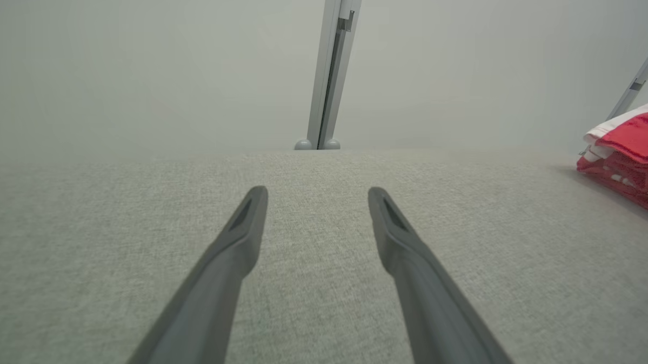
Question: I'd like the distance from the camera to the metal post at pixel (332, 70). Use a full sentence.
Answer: The metal post at pixel (332, 70) appears at a camera distance of 539 mm.

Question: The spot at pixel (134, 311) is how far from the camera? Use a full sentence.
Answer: The depth of the spot at pixel (134, 311) is 114 mm.

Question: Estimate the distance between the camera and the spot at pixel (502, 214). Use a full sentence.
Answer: The spot at pixel (502, 214) has a depth from the camera of 219 mm.

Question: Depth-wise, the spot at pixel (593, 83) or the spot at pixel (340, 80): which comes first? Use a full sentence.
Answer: Checking the spot at pixel (593, 83) against the spot at pixel (340, 80), the one with less depth is the spot at pixel (340, 80).

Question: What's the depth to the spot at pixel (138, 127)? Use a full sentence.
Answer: The camera sees the spot at pixel (138, 127) at a depth of 472 mm.

